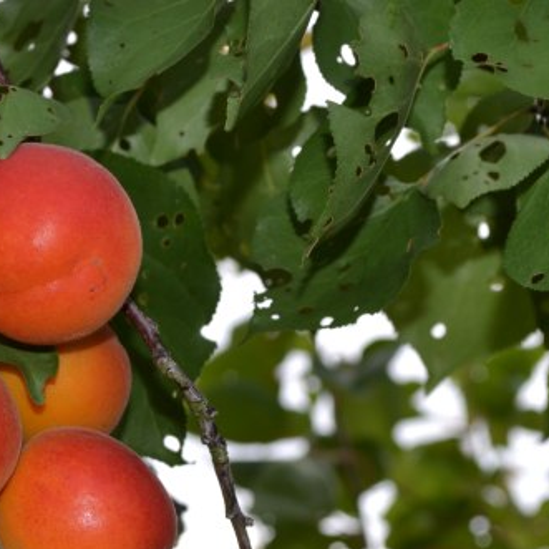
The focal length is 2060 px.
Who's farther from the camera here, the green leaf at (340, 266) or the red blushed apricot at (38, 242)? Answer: the green leaf
